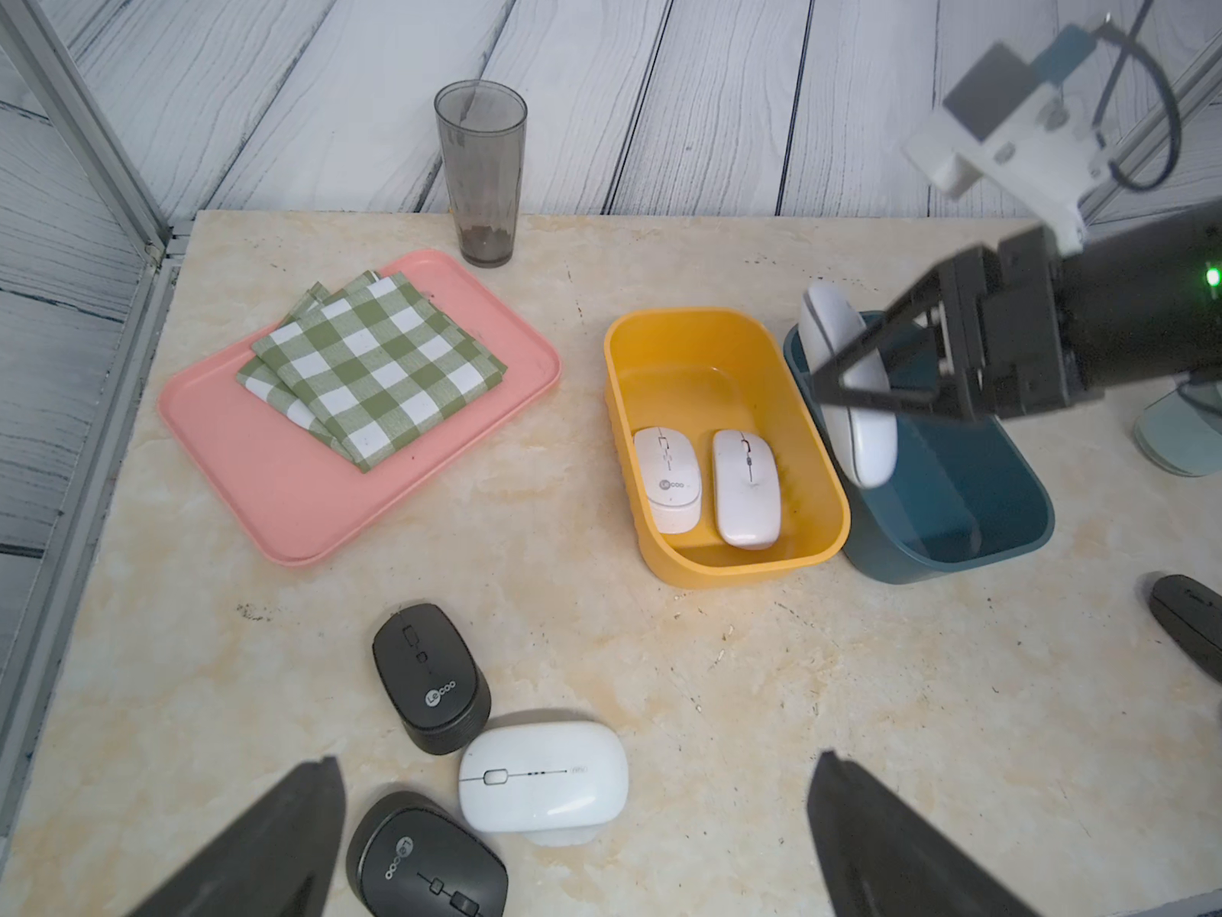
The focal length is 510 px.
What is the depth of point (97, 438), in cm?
42.0
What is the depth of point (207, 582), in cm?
37.1
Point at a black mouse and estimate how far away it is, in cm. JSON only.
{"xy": [419, 867], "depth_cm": 28.7}
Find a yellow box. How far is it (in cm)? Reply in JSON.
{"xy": [699, 377], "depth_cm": 50.9}
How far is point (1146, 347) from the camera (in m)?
0.179
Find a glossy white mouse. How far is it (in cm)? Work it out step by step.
Location: (745, 472)
Edge pixels: (744, 431), (750, 549)
Size in pixels = √((750 - 744)² + (549 - 431)²) = 118 px
True size ≈ 10.0 cm
Distance = focal length · true size / size in pixels = 510 · 10.0 / 118 = 43.2 cm
